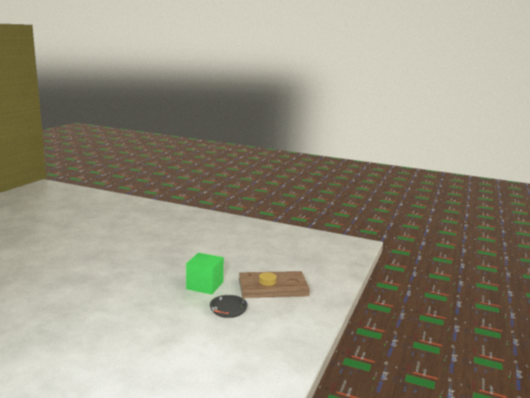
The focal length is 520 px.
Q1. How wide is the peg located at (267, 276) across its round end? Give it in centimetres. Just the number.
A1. 3.5

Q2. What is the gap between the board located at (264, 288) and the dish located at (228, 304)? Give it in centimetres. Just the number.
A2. 1.5

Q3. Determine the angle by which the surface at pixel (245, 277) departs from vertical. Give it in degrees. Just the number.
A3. 90

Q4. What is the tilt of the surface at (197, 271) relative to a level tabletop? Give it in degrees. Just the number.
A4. 90

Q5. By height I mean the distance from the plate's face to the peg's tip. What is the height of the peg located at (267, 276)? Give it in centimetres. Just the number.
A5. 1.2

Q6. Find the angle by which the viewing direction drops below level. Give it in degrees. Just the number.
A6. 18

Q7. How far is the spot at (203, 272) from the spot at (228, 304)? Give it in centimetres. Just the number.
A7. 8.3

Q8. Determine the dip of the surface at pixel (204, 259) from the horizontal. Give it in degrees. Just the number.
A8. 0

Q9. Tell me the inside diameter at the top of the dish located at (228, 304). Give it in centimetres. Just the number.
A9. 6.3

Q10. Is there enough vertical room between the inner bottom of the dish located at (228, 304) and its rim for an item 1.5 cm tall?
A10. nope

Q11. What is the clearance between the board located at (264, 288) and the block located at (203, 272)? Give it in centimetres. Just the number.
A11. 3.3

